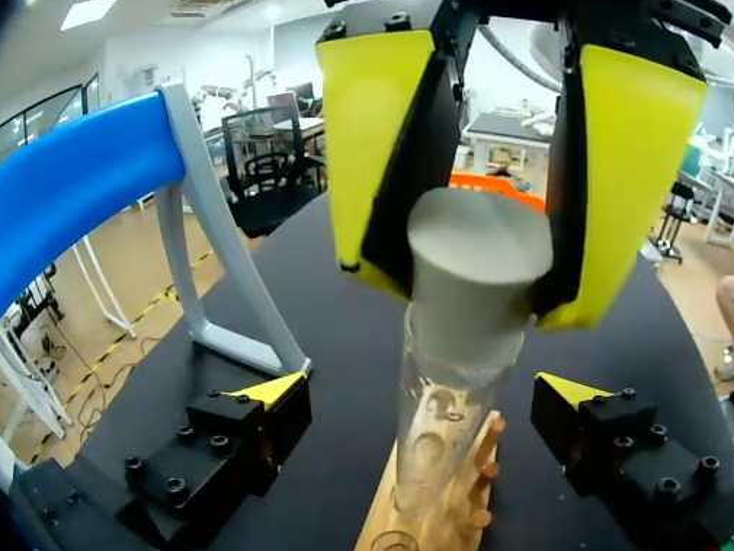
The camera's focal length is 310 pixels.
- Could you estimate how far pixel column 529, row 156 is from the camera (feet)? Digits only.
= 11.9
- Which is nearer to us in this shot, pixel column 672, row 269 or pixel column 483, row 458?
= pixel column 483, row 458
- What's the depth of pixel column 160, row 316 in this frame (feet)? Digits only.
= 5.1
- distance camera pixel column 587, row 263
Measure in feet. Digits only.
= 0.2
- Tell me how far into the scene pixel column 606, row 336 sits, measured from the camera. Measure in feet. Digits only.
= 0.9
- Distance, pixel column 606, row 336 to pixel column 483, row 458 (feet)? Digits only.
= 0.8
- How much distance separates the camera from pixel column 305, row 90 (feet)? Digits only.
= 16.3
